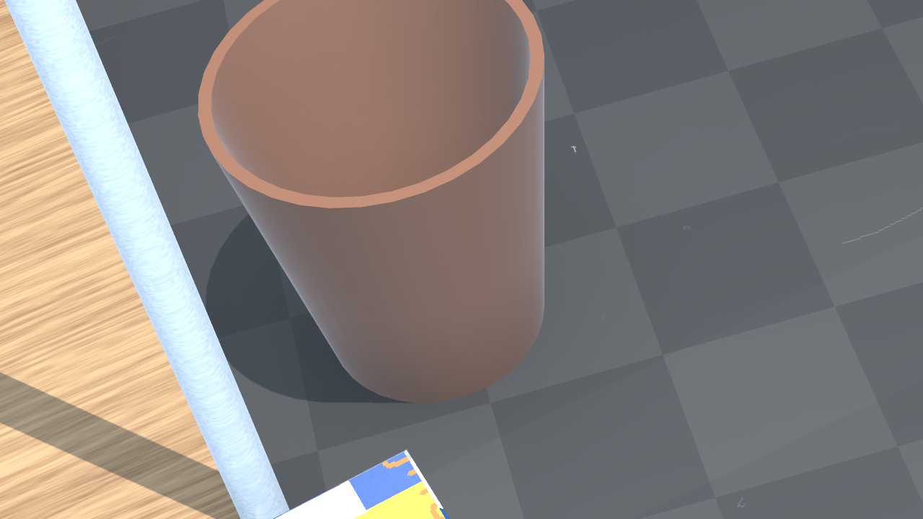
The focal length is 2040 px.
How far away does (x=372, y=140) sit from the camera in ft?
1.633

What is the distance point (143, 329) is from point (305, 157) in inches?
2.55

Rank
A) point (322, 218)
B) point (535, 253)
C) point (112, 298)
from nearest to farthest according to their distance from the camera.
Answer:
point (322, 218), point (535, 253), point (112, 298)

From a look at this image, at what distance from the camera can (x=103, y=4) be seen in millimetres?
605

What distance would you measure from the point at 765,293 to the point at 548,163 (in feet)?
0.239

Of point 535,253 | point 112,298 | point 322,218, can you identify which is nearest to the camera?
point 322,218

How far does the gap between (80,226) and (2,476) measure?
7.9 centimetres

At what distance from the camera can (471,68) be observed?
1.567 feet

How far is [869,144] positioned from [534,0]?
109 millimetres

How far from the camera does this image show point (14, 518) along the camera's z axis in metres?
0.481

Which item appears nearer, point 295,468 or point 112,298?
point 295,468

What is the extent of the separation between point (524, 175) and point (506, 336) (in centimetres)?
5.2

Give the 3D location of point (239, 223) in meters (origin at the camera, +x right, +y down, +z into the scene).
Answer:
(-0.059, -0.010, 0.539)

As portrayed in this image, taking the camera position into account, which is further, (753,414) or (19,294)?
(19,294)

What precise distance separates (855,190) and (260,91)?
152 mm

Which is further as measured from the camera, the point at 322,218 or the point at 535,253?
the point at 535,253

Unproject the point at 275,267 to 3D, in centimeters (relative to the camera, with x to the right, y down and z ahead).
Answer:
(-4.8, 0.2, 52.6)

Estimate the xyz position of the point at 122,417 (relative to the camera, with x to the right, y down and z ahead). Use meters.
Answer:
(-0.082, 0.038, 0.495)

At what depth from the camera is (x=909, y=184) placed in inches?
20.02

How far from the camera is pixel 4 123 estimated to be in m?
0.570

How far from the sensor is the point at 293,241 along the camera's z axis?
0.439 m

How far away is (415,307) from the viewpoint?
45.3 cm

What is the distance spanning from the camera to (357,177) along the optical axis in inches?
19.76
